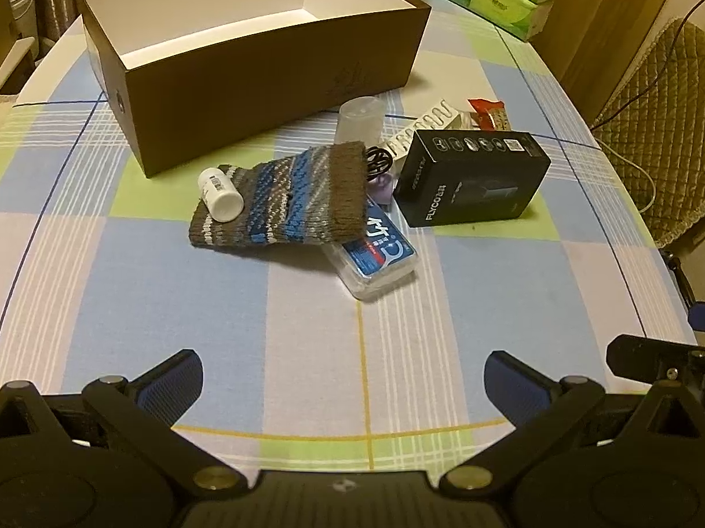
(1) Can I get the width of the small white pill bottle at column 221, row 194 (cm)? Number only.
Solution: 2.7
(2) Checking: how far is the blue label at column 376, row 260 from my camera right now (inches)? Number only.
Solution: 12.6
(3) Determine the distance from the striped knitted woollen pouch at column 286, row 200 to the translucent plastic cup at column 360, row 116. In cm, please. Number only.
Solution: 10.6
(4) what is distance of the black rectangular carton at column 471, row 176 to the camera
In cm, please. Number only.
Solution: 35.0
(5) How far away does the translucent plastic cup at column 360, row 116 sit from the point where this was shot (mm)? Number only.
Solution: 361
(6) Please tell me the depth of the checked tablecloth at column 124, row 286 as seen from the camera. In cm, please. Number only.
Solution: 30.3
